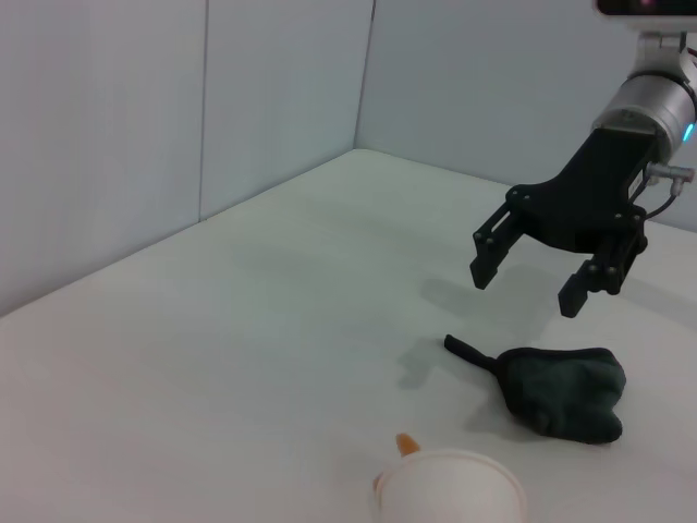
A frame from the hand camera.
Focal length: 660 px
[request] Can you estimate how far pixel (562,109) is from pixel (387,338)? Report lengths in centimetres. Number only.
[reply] 48.5
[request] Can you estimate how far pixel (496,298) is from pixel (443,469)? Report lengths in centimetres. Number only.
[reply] 33.1
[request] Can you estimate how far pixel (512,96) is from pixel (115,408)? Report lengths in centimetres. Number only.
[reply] 66.3
